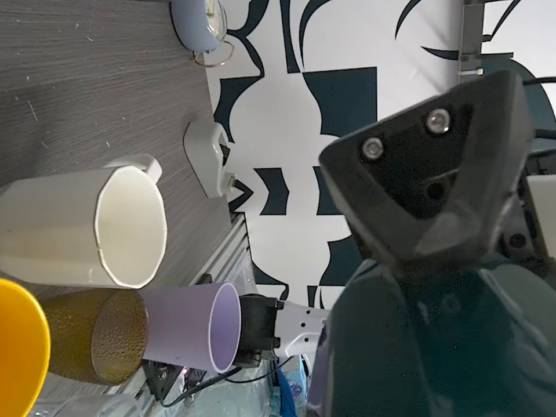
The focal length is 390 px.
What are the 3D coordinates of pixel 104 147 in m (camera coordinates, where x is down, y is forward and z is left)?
(-0.060, 0.434, 0.183)

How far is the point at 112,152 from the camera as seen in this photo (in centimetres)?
44.7

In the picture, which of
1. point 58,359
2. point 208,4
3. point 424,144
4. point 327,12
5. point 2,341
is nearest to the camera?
point 424,144

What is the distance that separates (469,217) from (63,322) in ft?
1.043

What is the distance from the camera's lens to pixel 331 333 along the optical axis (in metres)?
0.089

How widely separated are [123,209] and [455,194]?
29.1 centimetres

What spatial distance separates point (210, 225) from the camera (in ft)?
2.279

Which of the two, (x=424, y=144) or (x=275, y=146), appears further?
(x=275, y=146)

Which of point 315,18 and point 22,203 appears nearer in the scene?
point 22,203

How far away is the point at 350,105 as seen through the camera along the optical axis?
716 millimetres

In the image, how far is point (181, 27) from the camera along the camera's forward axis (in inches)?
23.02

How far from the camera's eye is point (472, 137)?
0.096 meters

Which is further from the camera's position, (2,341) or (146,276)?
(146,276)

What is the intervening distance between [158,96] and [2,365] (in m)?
0.384

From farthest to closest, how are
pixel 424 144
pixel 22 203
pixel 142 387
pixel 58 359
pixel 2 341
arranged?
pixel 142 387
pixel 58 359
pixel 22 203
pixel 2 341
pixel 424 144

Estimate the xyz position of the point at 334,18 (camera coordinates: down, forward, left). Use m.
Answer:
(-0.303, 0.678, -0.101)

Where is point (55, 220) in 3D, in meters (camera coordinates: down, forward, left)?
(0.008, 0.264, 0.143)

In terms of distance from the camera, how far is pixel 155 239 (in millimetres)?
327

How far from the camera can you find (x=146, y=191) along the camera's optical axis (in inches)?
12.49

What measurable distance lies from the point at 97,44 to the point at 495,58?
59.7cm

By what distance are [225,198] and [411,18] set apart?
43.9cm

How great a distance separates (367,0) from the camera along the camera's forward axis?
65.7 cm

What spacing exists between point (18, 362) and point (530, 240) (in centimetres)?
27.0
